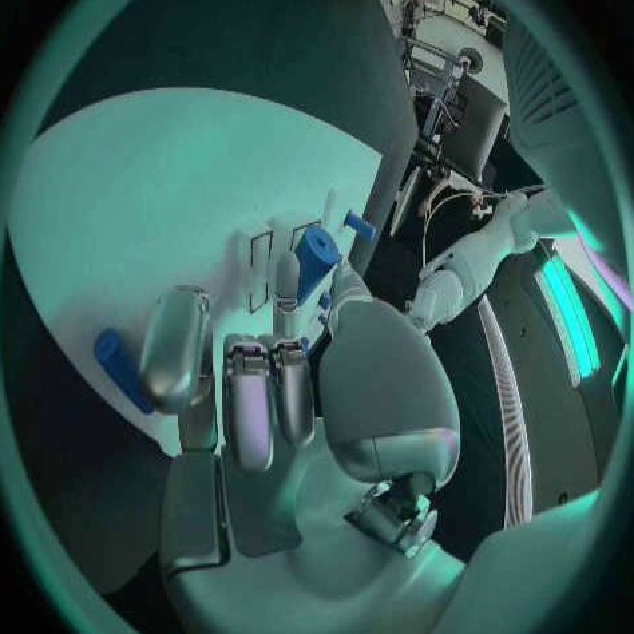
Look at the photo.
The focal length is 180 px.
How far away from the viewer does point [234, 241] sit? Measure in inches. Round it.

approximately 4 in

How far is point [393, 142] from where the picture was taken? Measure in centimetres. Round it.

approximately 28 cm

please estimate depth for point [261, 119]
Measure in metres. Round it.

approximately 0.08 m

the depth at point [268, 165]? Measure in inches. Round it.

approximately 4 in

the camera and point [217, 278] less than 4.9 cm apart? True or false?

false

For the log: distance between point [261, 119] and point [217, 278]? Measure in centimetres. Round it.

approximately 8 cm

